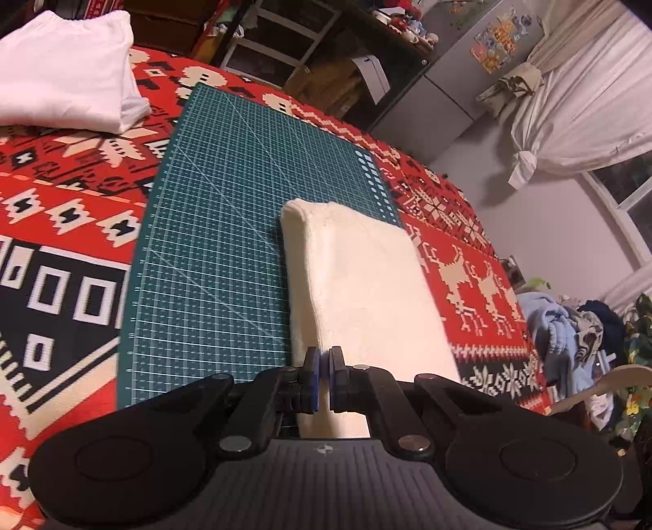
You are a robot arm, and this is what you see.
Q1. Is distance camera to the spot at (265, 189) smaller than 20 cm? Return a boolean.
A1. false

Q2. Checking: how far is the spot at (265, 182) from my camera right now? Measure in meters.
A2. ~0.279 m

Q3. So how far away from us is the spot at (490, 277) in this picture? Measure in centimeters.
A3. ~50.8 cm

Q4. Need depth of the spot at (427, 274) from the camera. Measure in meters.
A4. ~0.369 m

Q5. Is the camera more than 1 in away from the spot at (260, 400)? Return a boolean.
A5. true

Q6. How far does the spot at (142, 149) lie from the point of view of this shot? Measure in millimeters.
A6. ~212 mm

